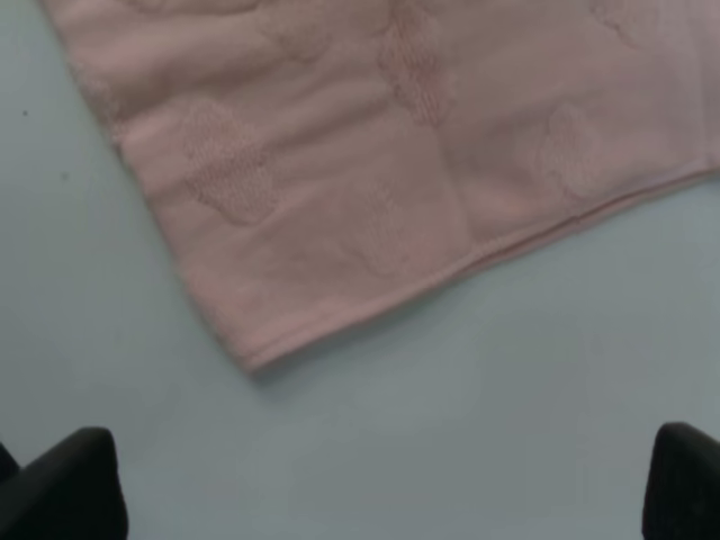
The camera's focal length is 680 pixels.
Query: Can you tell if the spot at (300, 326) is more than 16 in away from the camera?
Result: no
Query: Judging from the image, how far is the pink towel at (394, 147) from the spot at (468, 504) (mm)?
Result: About 169 mm, straight-line.
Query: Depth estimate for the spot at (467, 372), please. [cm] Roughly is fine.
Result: 31 cm or so.
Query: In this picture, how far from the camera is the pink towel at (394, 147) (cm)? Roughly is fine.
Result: It's 28 cm away.
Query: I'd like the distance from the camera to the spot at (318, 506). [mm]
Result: Maybe 312 mm.
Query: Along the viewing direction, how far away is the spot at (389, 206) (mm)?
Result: The camera is 282 mm from the spot at (389, 206).
